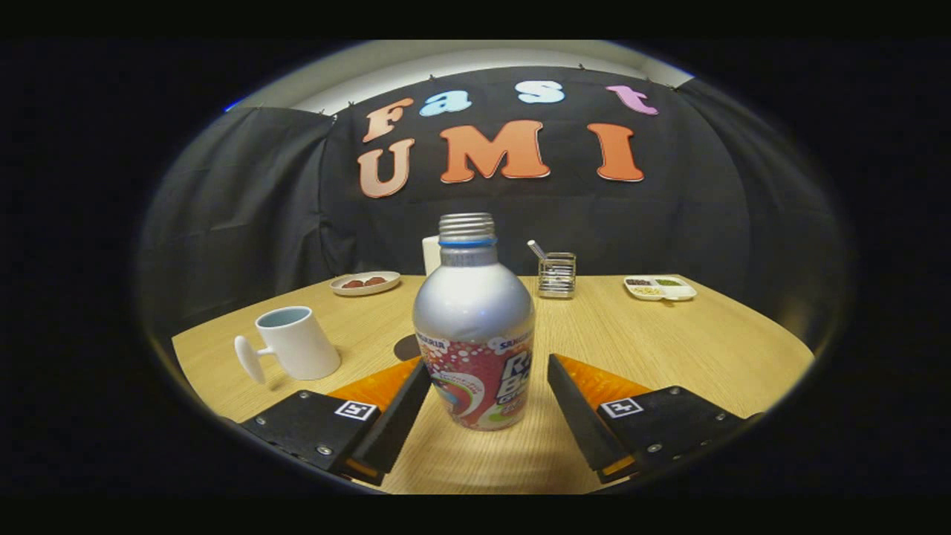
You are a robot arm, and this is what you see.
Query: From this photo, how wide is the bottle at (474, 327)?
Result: The estimated width of the bottle at (474, 327) is 0.065 metres.
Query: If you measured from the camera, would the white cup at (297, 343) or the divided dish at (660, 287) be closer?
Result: Of the white cup at (297, 343) and the divided dish at (660, 287), the camera is closer to the white cup.
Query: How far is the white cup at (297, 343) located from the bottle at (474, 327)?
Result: Measured point to point, the white cup at (297, 343) and the bottle at (474, 327) are 0.226 metres apart.
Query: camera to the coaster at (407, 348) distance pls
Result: The distance from the camera to the coaster at (407, 348) comes out to 0.322 metres.
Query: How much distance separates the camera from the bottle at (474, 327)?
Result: The bottle at (474, 327) lies at roughly 0.115 metres from the camera.
